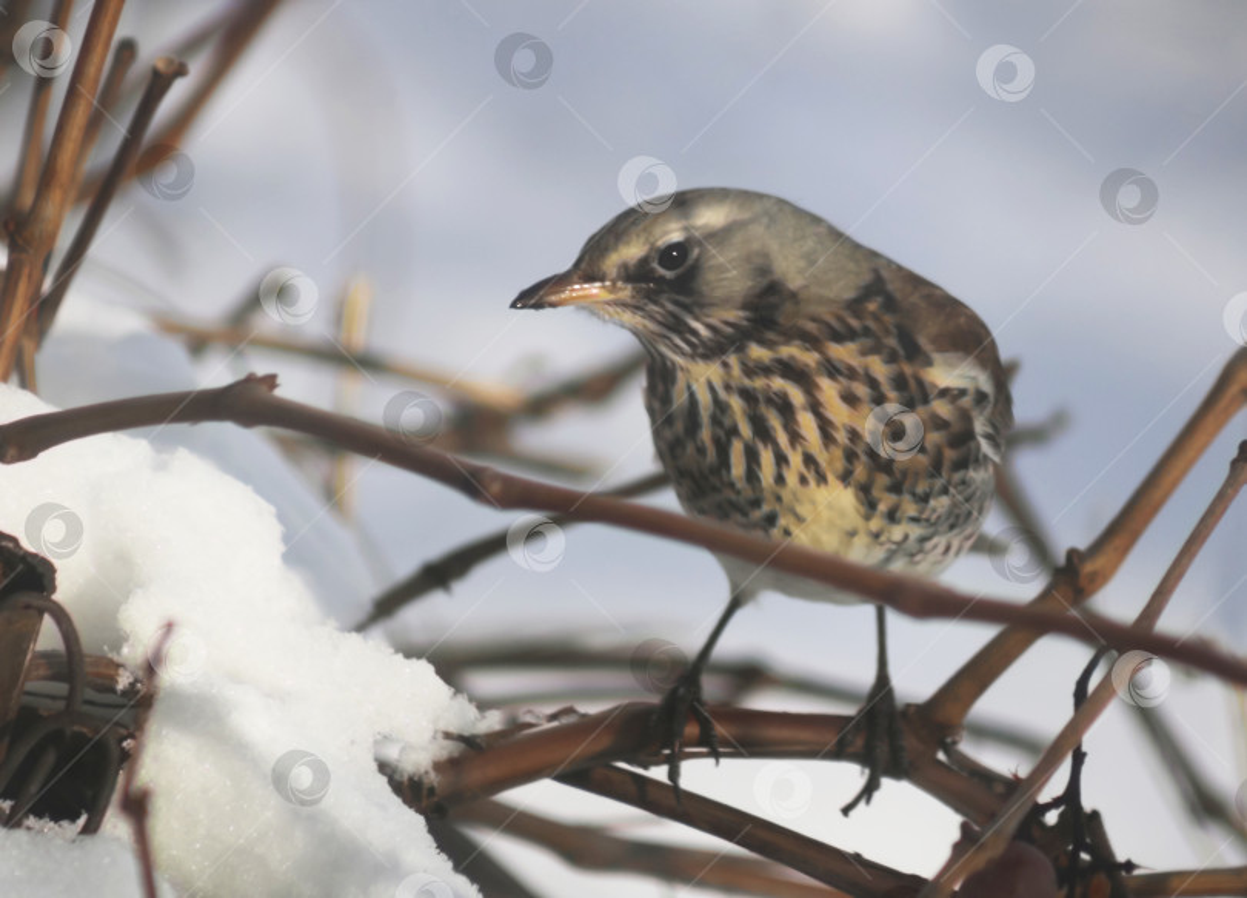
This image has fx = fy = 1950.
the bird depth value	18.7 inches
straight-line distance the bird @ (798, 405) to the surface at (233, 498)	5.9 inches
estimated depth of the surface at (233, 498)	15.2 inches
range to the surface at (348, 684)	14.7 inches
